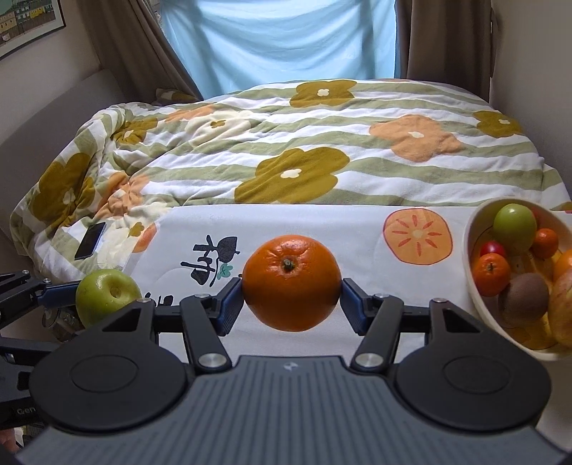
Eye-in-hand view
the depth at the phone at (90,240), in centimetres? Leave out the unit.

64.0

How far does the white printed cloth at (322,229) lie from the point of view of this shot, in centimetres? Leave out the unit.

30.3

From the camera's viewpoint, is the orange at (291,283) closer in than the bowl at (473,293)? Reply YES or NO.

YES

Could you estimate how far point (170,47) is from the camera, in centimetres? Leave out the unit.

119.5

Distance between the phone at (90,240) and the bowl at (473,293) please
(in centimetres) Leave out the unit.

88.4

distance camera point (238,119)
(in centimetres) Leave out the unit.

96.1

